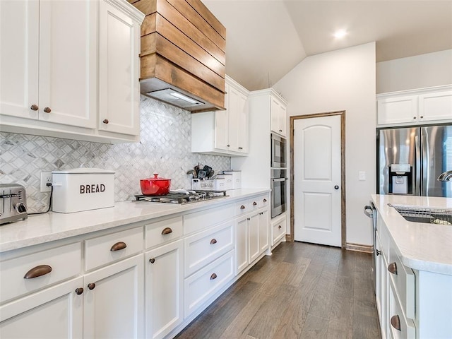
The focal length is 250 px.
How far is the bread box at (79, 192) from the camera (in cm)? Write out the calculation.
Edge pixels: (52, 190), (114, 190)
Physical span ~ 37.1 cm
Apparent span = 114 - 52 = 62 px
Distance = focal length * physical span / apparent span = 250 * 37.1 / 62 = 149.6 cm
